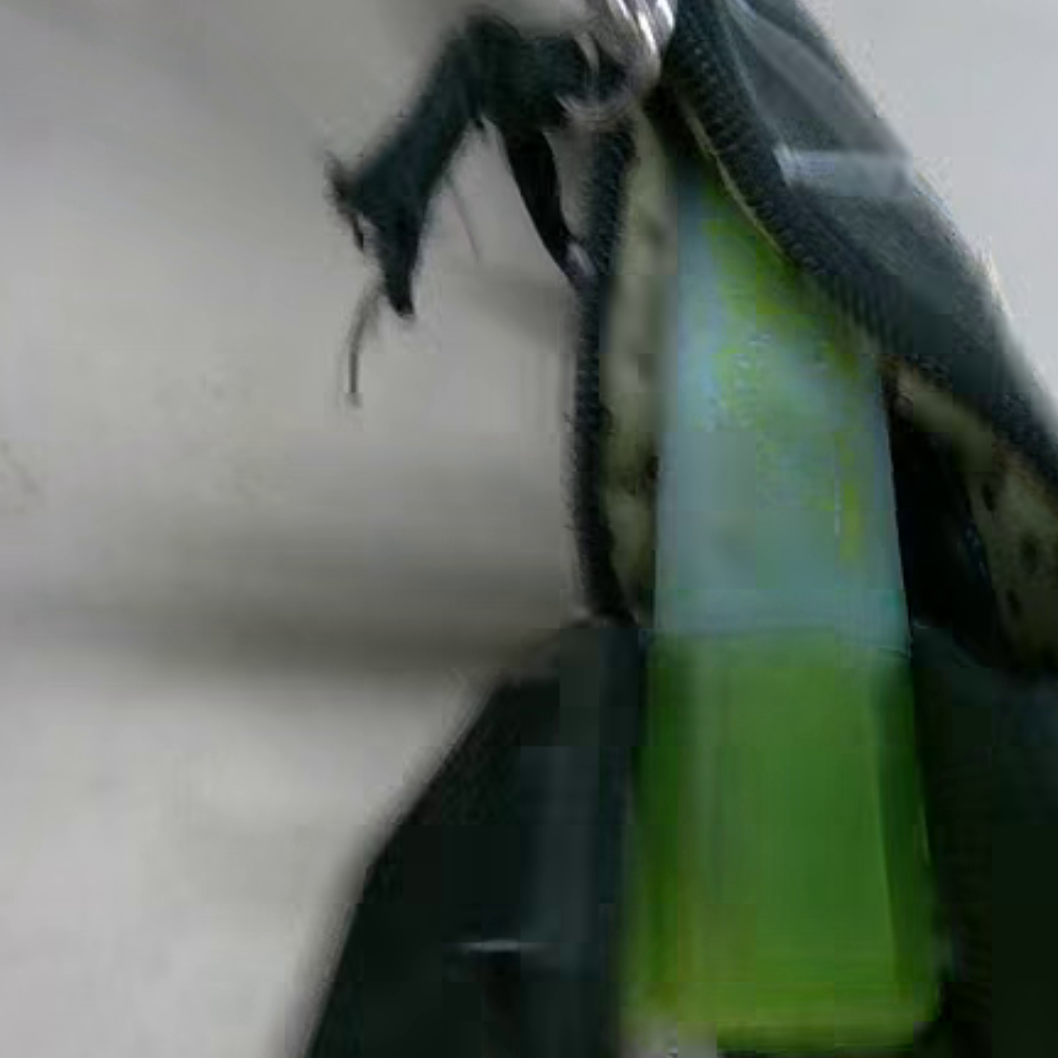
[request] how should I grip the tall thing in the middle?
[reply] Pinch it gently by its sides and keep the surrounding material clear of the jaws.
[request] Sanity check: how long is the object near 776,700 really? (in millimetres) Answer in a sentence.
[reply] Physically, the object near 776,700 is about 75 millimetres in length.
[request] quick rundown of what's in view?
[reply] A green item with a cloudy bluish upper part, dark fabric with a zipper-like edge and a spotted lining, and a blurry pale grey background.
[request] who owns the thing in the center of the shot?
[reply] Can't tell from the photo.
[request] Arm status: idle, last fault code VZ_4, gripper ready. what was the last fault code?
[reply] The last fault code was VZ_4.
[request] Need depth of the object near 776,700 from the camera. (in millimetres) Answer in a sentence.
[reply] The camera sees the object near 776,700 at a depth of 90 millimetres.
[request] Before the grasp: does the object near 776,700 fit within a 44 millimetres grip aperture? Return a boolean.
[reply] true
